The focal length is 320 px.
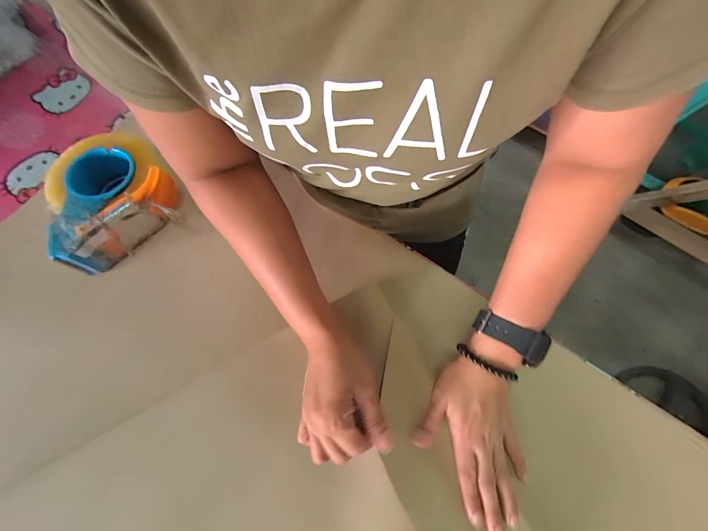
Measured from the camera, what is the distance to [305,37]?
0.17m

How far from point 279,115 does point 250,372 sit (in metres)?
0.27

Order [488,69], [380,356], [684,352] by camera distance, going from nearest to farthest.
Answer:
[488,69] → [380,356] → [684,352]

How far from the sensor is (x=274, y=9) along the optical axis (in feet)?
0.53

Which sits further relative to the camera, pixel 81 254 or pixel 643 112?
pixel 81 254

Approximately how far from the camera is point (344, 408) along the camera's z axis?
0.27 metres

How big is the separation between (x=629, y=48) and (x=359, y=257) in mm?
303

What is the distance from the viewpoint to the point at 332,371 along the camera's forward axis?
28.2 centimetres

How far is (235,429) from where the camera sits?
1.131ft

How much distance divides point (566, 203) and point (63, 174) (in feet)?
1.77

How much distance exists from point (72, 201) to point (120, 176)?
0.284 ft

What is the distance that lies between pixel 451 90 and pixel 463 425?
287 millimetres

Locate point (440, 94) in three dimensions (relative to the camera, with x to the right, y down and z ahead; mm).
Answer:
(51, -101, 186)

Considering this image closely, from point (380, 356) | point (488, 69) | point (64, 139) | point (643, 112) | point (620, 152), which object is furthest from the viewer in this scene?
point (64, 139)

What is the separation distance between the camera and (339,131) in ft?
0.73

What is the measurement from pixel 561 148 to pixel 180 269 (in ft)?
1.53

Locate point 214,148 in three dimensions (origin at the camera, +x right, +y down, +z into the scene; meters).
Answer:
(-0.135, -0.114, 0.307)

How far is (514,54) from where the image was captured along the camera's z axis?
163 mm

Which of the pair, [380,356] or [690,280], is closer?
[380,356]

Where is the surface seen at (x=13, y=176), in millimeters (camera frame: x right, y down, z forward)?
(-463, -121, 429)

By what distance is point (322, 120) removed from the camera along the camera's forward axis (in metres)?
0.21

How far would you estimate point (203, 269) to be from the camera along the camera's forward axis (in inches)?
18.78
